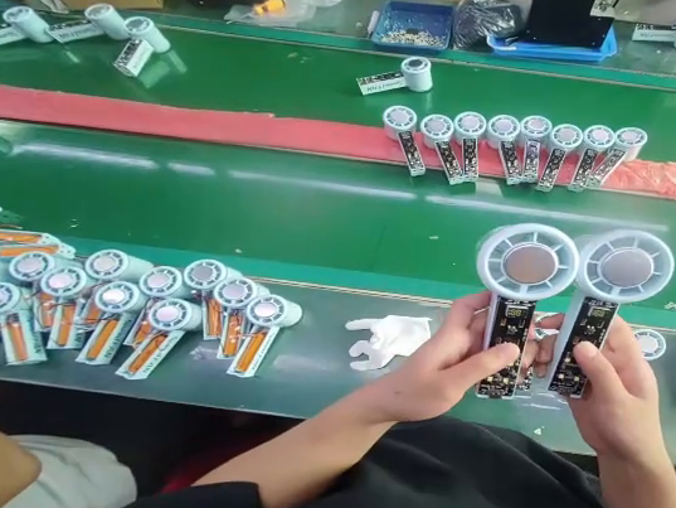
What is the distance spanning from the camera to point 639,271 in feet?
0.629

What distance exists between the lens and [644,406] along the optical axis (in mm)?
191

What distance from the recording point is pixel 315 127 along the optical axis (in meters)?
0.853

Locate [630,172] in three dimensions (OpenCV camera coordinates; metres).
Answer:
(0.533, -0.211, 0.640)

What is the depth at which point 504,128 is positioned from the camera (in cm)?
68.7

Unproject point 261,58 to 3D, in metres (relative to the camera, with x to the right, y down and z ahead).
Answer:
(-0.140, -0.552, 1.029)

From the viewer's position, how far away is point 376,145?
77.8 centimetres

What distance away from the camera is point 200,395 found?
651mm

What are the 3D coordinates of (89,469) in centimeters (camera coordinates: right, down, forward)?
(-39.8, 48.2, 77.7)

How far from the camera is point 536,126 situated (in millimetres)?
683

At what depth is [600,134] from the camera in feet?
2.093

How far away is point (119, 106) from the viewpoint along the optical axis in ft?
3.188
